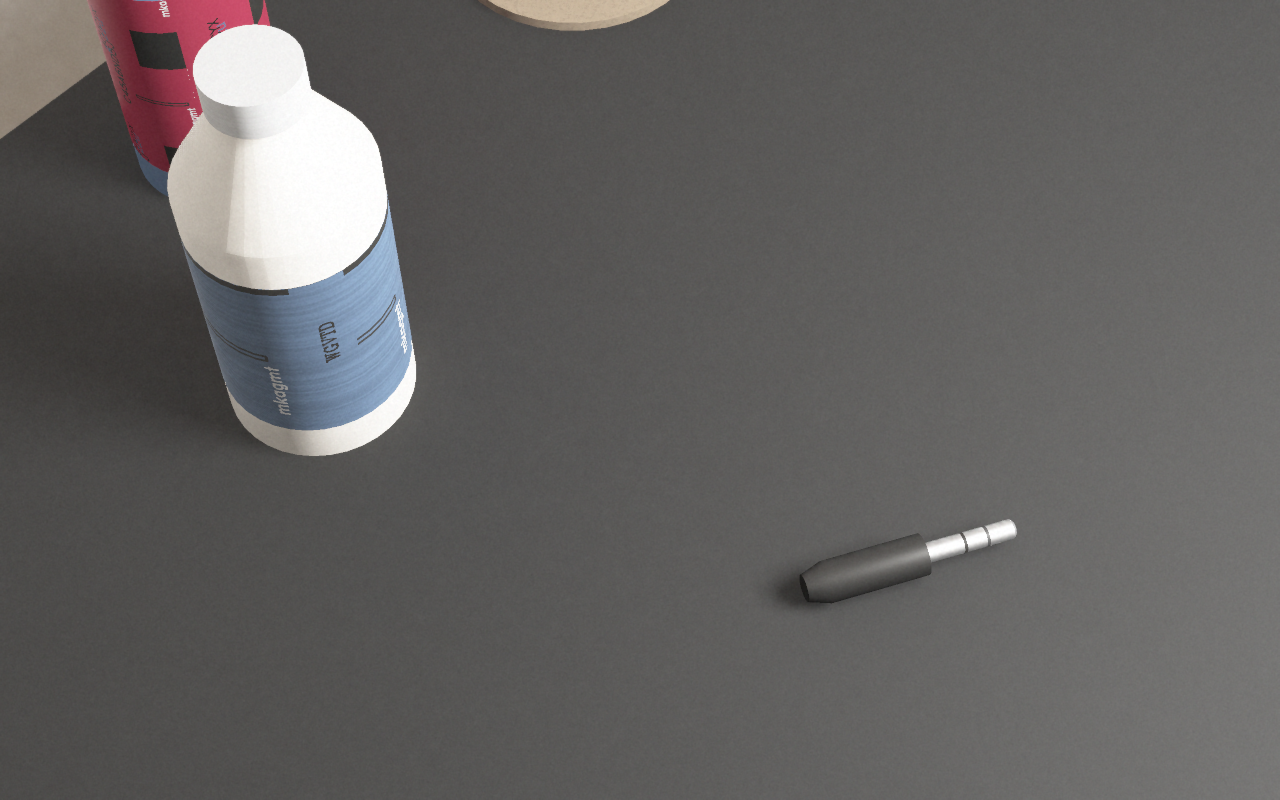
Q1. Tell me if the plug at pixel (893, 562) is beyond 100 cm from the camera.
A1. no

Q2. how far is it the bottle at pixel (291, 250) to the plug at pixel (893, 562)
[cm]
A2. 20.2

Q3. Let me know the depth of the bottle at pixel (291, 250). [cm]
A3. 57.6

